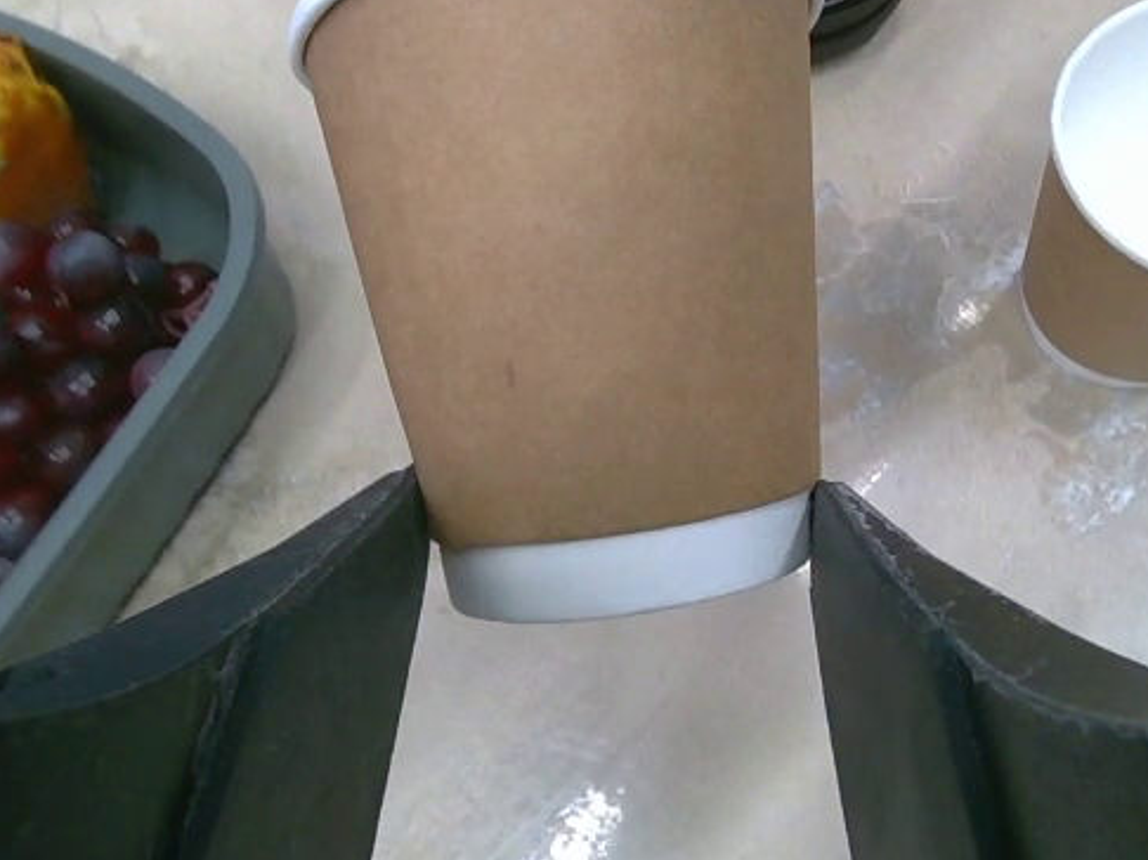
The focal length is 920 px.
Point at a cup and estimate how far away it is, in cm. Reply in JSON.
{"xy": [563, 83], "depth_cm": 11.5}
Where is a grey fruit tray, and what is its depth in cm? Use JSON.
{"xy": [178, 433], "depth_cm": 27.3}
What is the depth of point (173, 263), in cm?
31.7
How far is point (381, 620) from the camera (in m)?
0.122
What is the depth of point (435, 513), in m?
0.135
